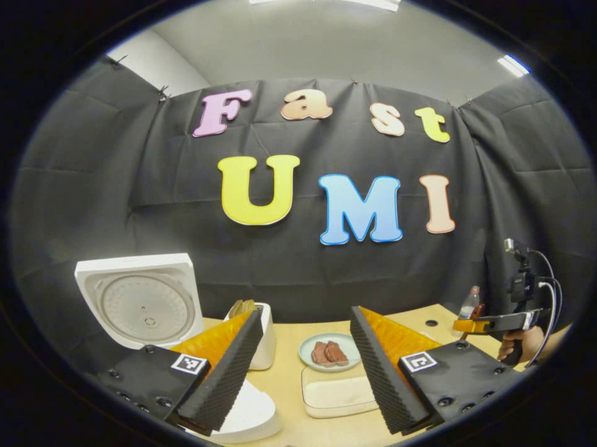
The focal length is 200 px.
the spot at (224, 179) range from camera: 83.9 centimeters
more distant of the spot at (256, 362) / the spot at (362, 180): the spot at (362, 180)
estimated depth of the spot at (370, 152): 83.2 centimeters
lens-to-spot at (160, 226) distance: 81.1 centimeters
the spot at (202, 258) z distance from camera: 81.7 centimeters
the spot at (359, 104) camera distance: 82.9 centimeters
